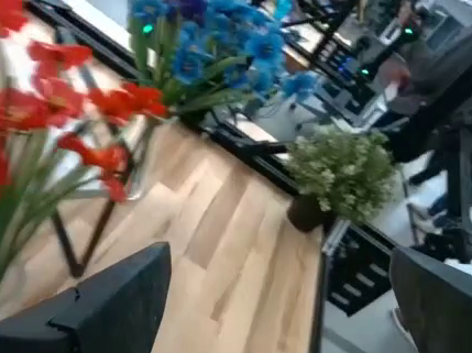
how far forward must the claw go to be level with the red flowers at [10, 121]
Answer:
4 in
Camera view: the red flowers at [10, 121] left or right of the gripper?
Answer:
left
